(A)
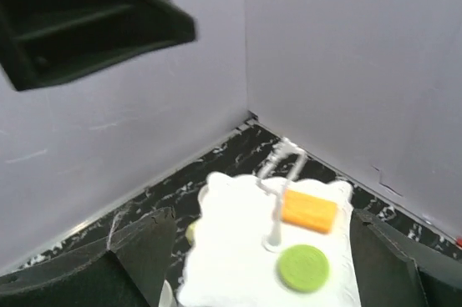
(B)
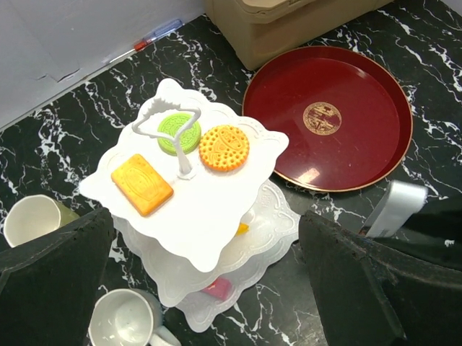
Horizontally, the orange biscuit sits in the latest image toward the left.
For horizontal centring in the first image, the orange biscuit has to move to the left.
